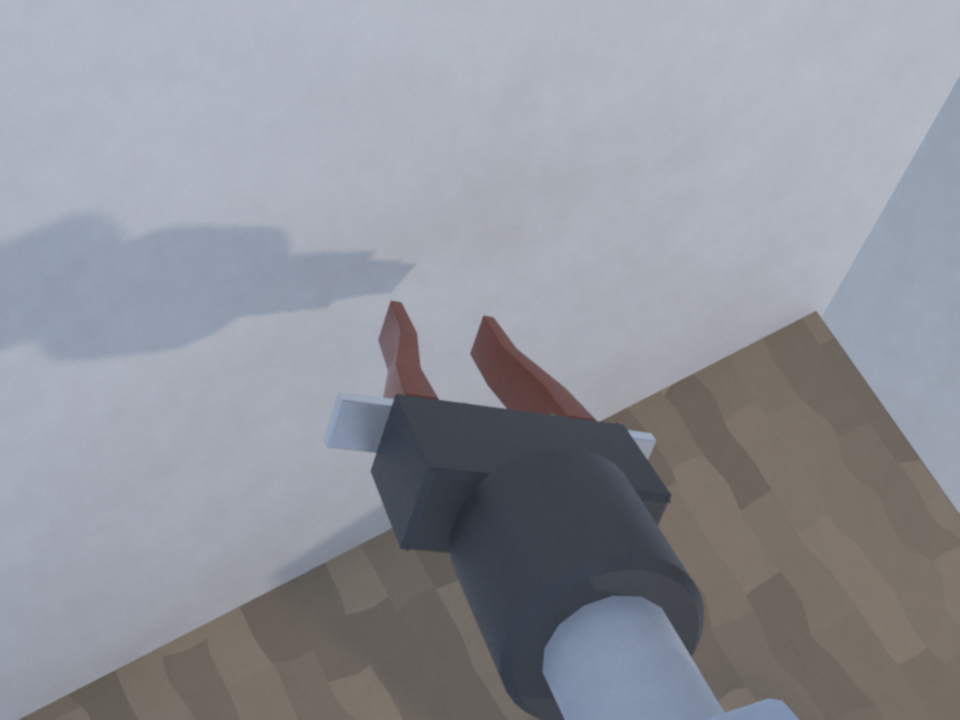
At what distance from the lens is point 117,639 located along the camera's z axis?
83.1 centimetres

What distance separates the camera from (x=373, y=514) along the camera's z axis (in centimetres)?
87.6

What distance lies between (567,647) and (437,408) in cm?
11.2

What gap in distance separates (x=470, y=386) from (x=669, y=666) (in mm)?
394

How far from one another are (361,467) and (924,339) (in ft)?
3.61

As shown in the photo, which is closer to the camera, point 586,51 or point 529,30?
point 529,30

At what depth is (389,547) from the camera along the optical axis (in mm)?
915

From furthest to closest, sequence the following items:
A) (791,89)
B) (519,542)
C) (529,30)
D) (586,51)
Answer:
(791,89)
(586,51)
(529,30)
(519,542)

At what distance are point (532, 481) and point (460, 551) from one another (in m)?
0.03

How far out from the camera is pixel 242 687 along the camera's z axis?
0.88 m

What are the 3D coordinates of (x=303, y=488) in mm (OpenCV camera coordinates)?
(-95, 69, 774)

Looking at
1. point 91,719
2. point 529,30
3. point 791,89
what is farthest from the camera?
point 91,719

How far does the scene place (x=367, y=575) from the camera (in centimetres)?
90.7

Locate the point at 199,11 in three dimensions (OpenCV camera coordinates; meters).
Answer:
(-0.079, -0.098, 0.402)

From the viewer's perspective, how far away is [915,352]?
5.604 feet

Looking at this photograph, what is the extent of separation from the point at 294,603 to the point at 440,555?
96 mm

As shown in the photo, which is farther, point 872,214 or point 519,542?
point 872,214

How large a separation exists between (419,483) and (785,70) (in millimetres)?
289

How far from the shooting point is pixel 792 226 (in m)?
0.82

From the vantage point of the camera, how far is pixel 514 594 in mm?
412

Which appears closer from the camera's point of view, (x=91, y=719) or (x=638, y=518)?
(x=638, y=518)

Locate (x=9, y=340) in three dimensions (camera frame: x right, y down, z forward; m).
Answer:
(-0.163, -0.007, 0.498)

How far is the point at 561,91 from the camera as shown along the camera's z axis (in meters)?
0.55
